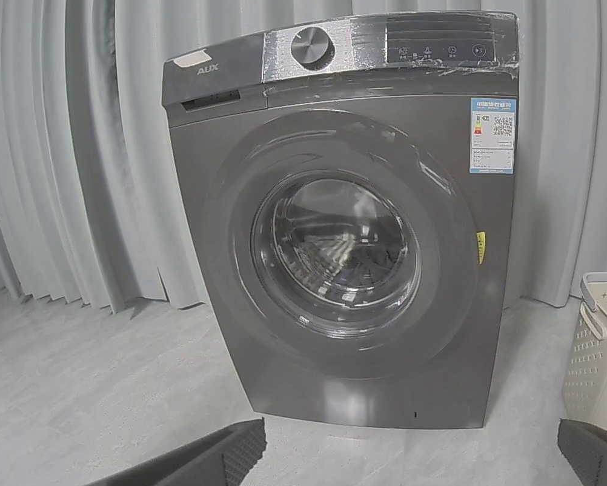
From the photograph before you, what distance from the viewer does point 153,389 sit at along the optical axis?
982 mm

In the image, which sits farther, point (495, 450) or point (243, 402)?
point (243, 402)

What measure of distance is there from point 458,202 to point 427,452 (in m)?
0.561

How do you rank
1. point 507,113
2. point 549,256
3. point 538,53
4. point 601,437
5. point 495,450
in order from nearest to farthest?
1. point 601,437
2. point 507,113
3. point 495,450
4. point 538,53
5. point 549,256

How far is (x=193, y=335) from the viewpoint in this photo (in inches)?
49.57

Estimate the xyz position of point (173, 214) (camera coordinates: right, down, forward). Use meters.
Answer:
(-0.554, -0.121, 1.359)

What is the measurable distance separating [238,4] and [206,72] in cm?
73.3

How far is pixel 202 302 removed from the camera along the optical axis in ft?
4.852

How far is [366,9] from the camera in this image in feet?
2.808

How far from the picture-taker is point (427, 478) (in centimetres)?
52.1

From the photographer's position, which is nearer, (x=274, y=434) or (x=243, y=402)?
(x=274, y=434)

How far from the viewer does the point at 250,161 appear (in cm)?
54.1

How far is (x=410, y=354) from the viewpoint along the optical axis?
55.8 cm

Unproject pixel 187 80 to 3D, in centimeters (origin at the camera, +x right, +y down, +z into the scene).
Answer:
(-21.1, -27.5, 52.4)

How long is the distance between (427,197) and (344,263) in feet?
0.705

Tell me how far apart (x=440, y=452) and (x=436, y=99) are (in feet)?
2.341

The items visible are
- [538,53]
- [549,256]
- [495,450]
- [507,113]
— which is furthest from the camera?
[549,256]

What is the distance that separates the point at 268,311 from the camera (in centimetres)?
61.8

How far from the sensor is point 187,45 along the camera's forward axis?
3.578 feet

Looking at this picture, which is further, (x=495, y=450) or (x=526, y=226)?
(x=526, y=226)

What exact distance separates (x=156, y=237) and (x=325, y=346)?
1.018 m

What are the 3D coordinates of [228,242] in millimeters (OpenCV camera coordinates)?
(-136, -2, 585)

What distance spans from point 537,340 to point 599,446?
1.045 m
